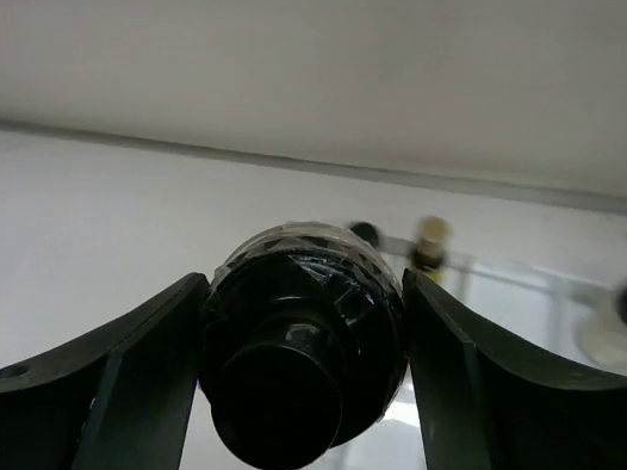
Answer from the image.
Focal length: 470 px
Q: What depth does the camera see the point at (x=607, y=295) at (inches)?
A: 20.5 inches
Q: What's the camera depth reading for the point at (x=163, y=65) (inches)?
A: 22.8 inches
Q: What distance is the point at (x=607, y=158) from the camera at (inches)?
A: 21.3 inches
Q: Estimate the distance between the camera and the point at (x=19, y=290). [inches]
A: 23.2 inches
